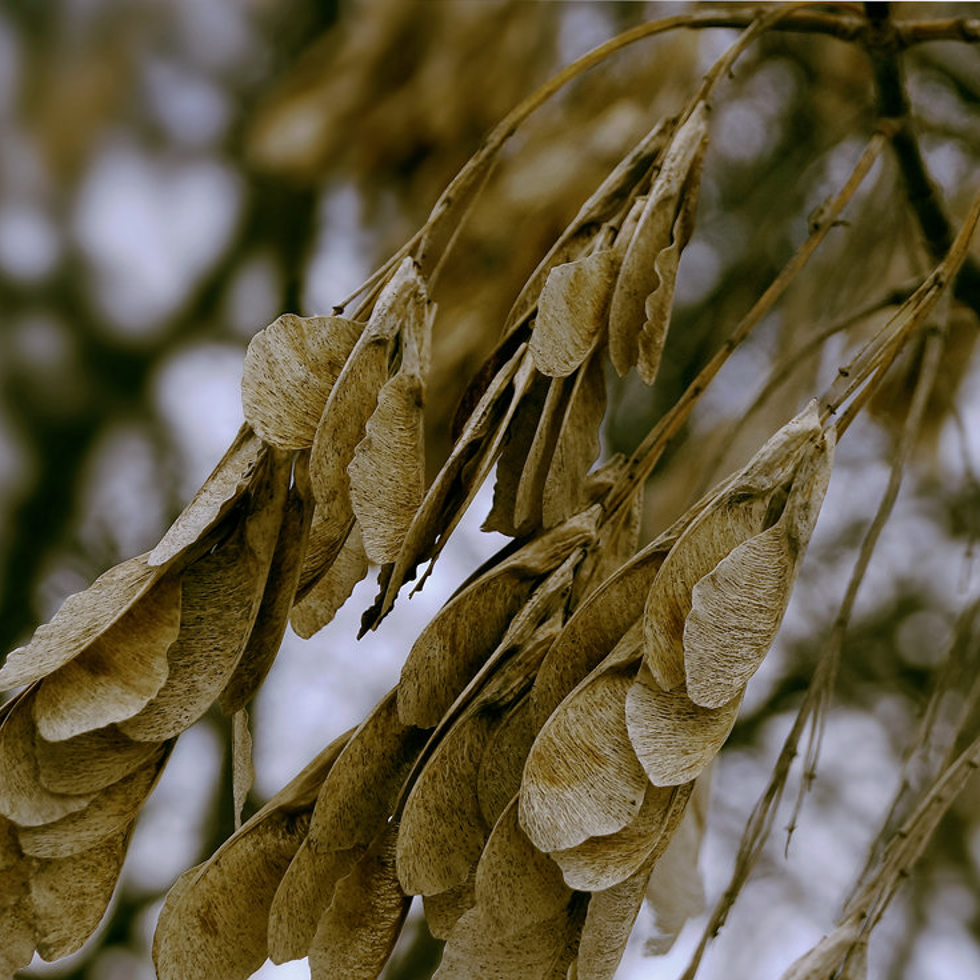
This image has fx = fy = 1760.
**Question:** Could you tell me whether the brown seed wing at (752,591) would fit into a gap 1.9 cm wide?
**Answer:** yes

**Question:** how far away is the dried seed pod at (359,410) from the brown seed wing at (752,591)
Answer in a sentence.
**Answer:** Taking depth into account, the brown seed wing at (752,591) and the dried seed pod at (359,410) are 4.9 cm apart.

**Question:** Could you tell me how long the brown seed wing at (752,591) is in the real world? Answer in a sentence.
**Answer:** From one end to the other, the brown seed wing at (752,591) is roughly 2.9 cm.

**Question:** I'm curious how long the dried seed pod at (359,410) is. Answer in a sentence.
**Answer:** Along its longest axis, the dried seed pod at (359,410) measures 3.8 cm.

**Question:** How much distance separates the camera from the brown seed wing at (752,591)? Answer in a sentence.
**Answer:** The camera sees the brown seed wing at (752,591) at a depth of 17.7 cm.

